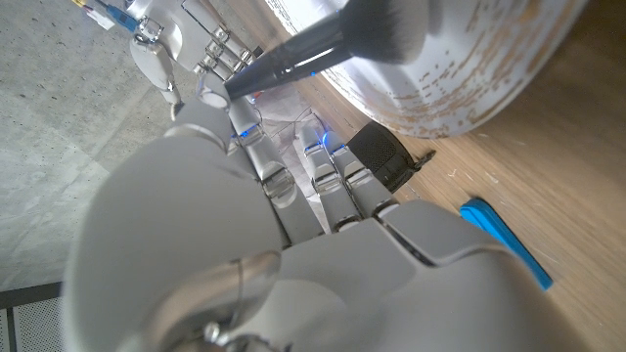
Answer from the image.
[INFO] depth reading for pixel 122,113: 79 cm
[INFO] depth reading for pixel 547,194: 10 cm
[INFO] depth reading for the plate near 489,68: 7 cm
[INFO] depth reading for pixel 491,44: 6 cm
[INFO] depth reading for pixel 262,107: 82 cm
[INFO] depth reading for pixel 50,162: 76 cm
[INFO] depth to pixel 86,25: 58 cm
